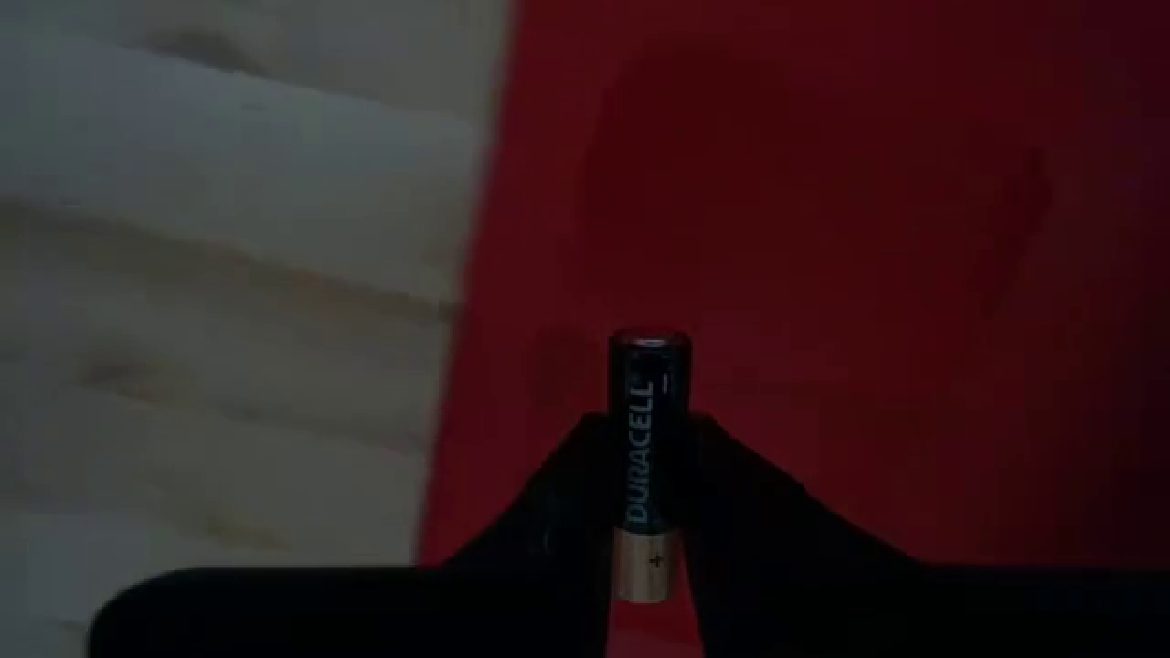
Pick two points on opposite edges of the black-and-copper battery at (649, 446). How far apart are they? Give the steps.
Real size ≈ 4.6 cm
Edge pixels: (649, 329), (649, 602)
Size in the image = 602 − 329 = 273 px
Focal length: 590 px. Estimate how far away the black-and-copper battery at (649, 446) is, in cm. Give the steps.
Distance from the camera = focal length × real size ÷ size in the image = 590 × 4.6 ÷ 273 = 9.9 cm
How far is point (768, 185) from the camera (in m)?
0.134
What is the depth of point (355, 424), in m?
0.166
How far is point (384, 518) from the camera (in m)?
0.178
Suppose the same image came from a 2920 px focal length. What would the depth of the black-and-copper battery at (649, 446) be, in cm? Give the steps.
Distance from the camera = focal length × real size ÷ size in the image = 2920 × 4.6 ÷ 273 = 49.2 cm
